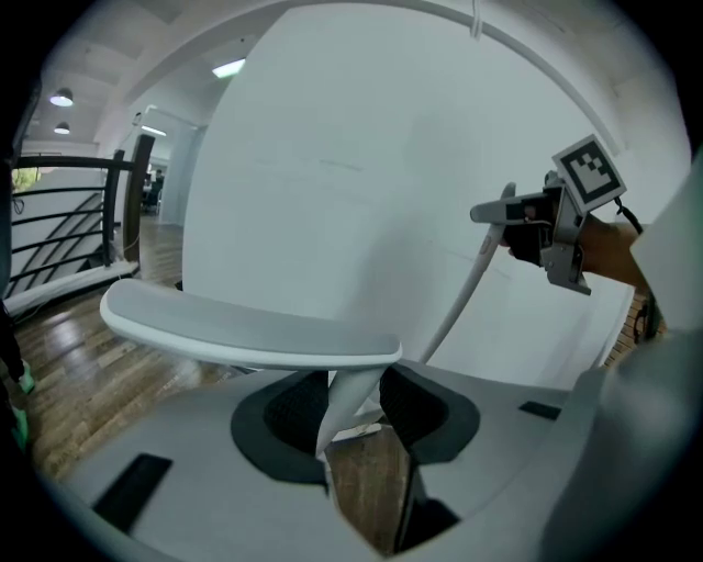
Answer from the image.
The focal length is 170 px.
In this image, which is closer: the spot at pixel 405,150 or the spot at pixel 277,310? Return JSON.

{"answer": "spot at pixel 405,150"}

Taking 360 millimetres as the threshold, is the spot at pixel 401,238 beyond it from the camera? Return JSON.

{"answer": true}

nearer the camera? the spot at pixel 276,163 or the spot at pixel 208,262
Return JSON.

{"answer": "spot at pixel 276,163"}

